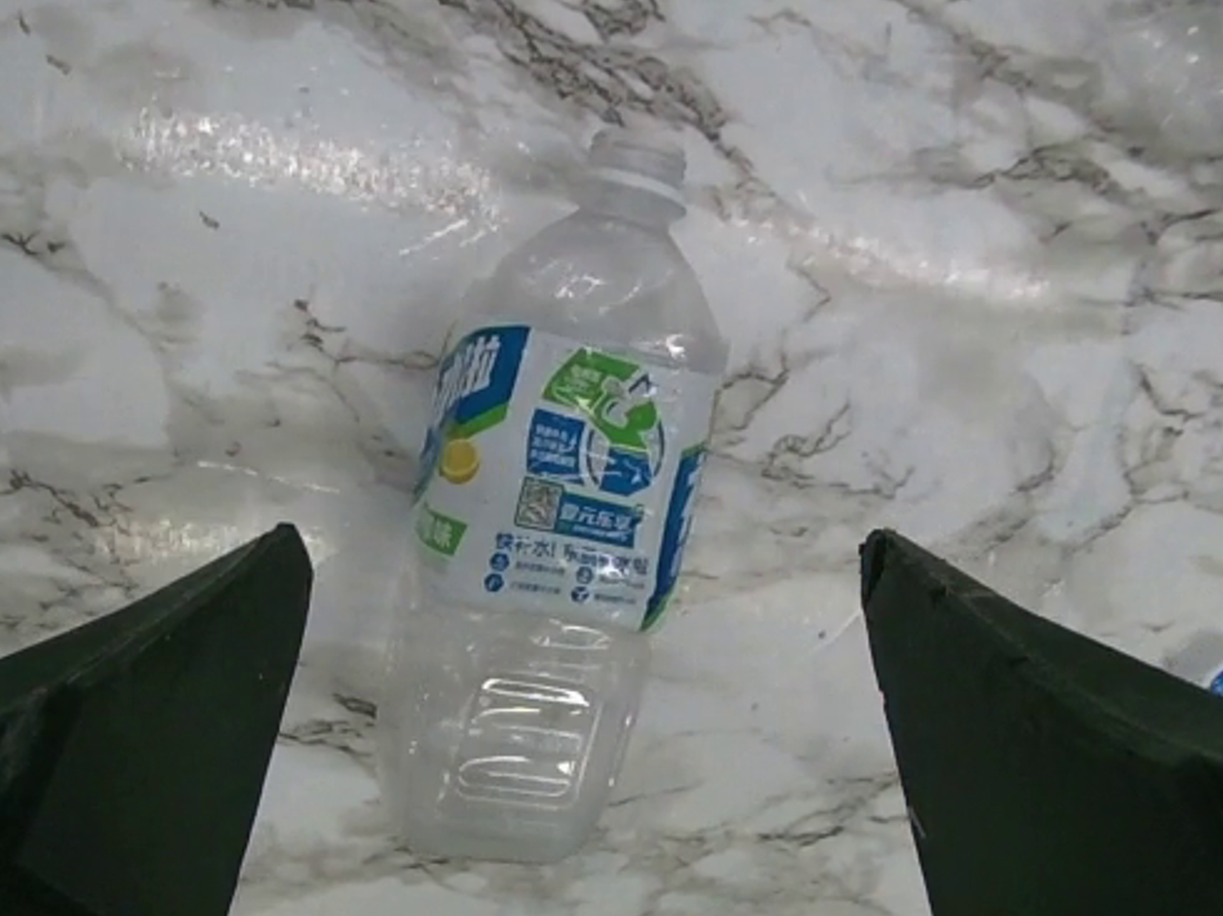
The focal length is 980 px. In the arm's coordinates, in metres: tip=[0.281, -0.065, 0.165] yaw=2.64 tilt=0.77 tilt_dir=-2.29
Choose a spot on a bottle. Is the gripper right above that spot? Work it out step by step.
Bottle: at (582, 368)
Going straight down, the gripper lands at: (521, 458)
Error right in the image ~ 0.015 m
Error up in the image ~ 0.022 m
Image right, in the arm's axes = (cos(yaw), sin(yaw)) = (cos(2.64), sin(2.64)) = (-0.877, 0.481)
Image up, in the arm's axes = (-sin(yaw), cos(yaw)) = (-0.481, -0.877)
Move = error right * image right + error up * image up = 0.015 * (-0.877, 0.481) + 0.022 * (-0.481, -0.877) = (-0.024, -0.012) m
Target = tip + move = (0.281, -0.065) + (-0.024, -0.012) = (0.257, -0.077) m
Length of the move = sqrt((-0.024)**2 + (-0.012)**2) = 0.027 m
Lined up (within 0.02 m)? 0.027 >= 0.02, so no
